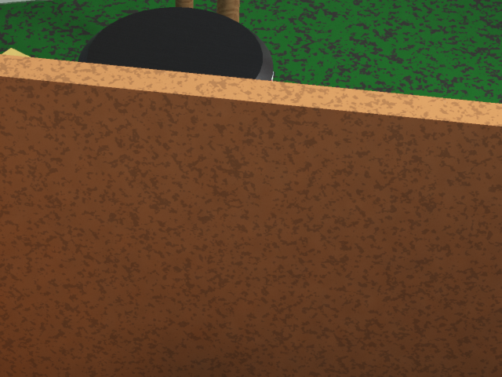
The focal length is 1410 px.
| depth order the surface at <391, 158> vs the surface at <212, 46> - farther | surface at <212, 46> |
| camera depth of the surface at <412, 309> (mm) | 460 |
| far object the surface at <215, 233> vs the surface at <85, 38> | surface at <85, 38> |
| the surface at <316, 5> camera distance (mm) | 2447 |
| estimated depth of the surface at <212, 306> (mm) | 472 |
